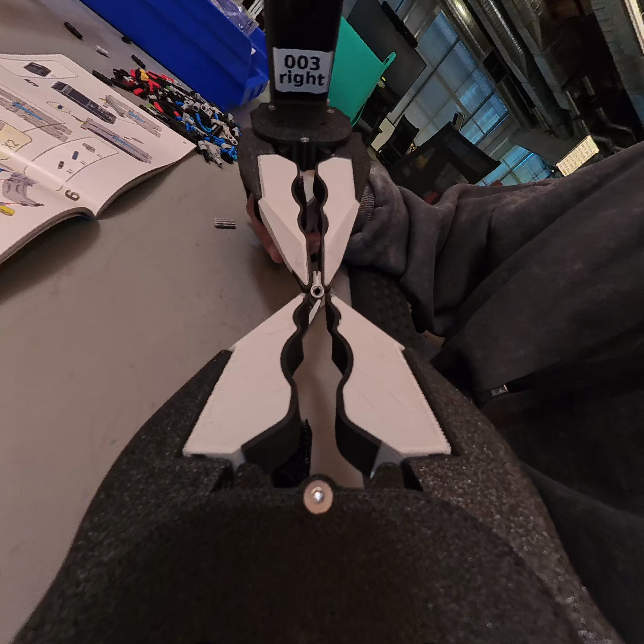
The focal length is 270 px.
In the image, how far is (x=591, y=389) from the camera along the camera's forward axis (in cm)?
22.5

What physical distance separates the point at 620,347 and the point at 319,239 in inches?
10.26

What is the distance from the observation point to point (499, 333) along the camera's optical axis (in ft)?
0.963

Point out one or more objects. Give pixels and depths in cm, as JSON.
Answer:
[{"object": "open instruction booklet", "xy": [69, 139], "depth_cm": 18.9}, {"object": "blue bin", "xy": [195, 38], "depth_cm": 36.5}, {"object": "table", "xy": [104, 331], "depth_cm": 14.7}]

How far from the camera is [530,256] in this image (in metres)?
0.317

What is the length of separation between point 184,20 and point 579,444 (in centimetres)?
64.5

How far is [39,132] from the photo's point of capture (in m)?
0.177

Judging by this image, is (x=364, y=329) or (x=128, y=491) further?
(x=364, y=329)

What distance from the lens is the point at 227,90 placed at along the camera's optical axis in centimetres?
40.3

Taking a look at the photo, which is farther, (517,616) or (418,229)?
(418,229)

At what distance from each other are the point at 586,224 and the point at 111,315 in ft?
1.370

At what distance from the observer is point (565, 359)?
0.251 meters

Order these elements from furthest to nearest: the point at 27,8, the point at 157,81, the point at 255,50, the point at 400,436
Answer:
the point at 255,50
the point at 157,81
the point at 27,8
the point at 400,436

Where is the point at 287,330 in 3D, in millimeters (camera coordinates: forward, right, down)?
(104, -13, 3)

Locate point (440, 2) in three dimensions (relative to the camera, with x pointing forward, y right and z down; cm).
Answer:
(439.2, 192.2, -518.8)

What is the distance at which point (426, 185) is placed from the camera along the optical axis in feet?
4.350

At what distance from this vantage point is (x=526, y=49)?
4.018 m

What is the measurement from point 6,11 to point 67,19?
0.259 ft
